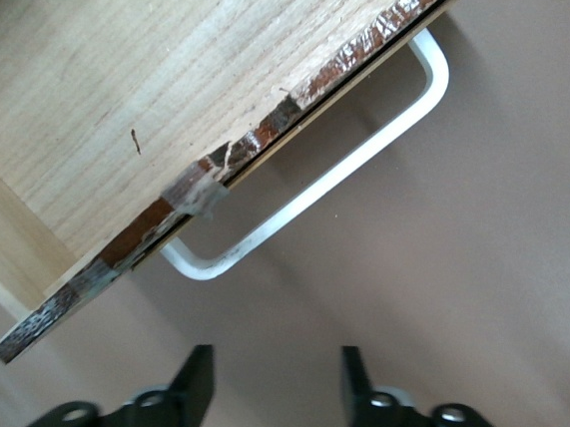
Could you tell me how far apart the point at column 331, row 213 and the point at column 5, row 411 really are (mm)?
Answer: 431 mm.
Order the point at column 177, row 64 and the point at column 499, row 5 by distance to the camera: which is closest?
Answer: The point at column 177, row 64.
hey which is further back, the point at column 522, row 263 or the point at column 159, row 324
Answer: The point at column 159, row 324.
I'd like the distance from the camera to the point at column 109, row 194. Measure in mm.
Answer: 236 mm.
